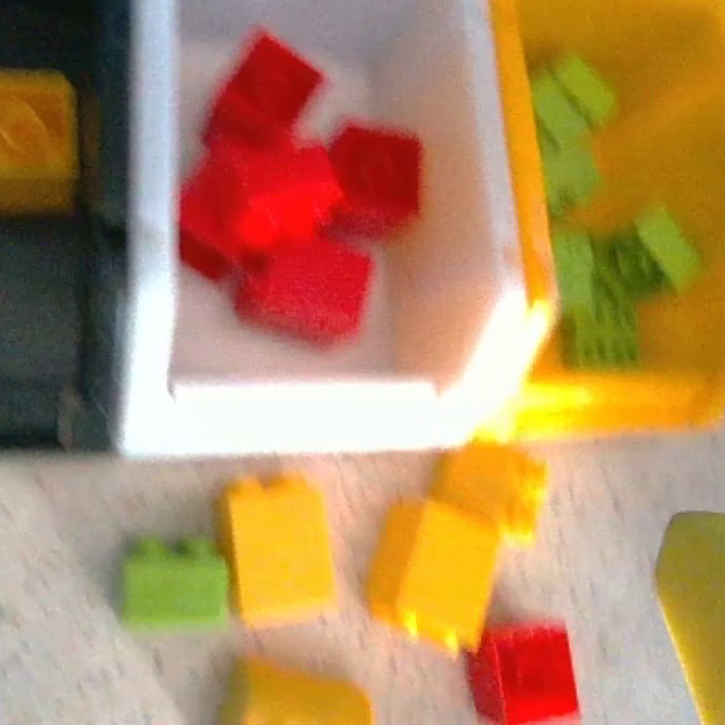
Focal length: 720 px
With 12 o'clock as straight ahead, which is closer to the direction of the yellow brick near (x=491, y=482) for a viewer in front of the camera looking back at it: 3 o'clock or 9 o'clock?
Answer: 9 o'clock
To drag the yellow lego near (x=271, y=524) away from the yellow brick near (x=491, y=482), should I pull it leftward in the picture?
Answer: yes
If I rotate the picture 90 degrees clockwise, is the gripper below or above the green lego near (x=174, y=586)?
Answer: below
